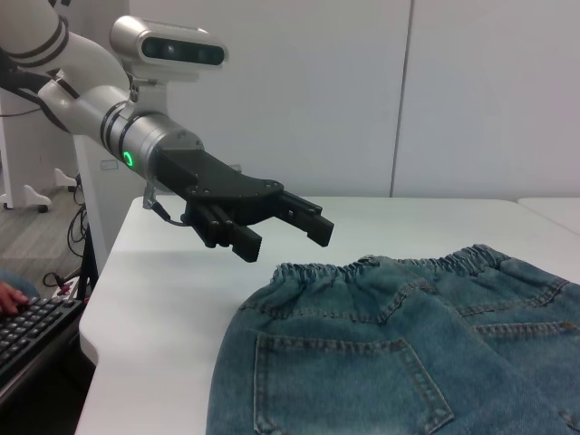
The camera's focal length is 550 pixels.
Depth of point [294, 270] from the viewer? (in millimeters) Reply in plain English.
Somewhere near 532 millimetres.
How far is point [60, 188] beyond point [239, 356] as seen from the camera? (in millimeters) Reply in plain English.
Roughly 2988 millimetres farther from the camera.
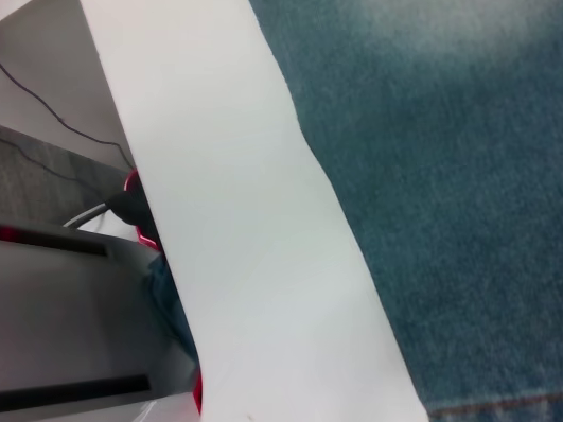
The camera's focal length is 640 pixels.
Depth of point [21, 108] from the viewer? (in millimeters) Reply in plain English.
Somewhere near 823 millimetres.
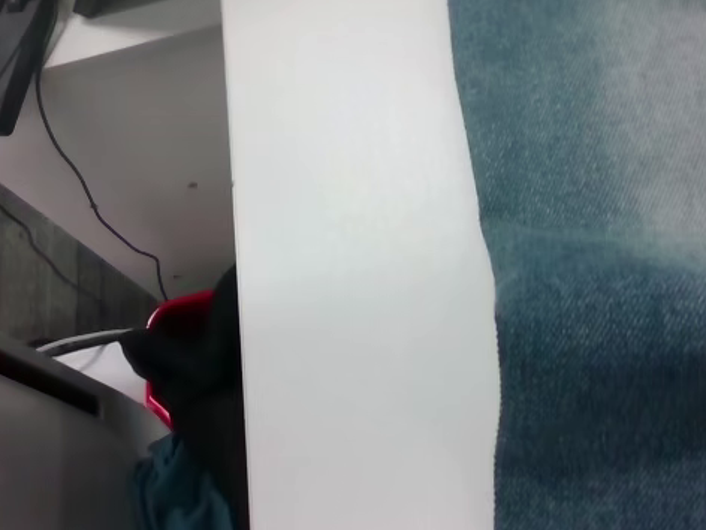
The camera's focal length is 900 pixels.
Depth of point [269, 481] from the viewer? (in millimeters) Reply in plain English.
Somewhere near 241 millimetres.
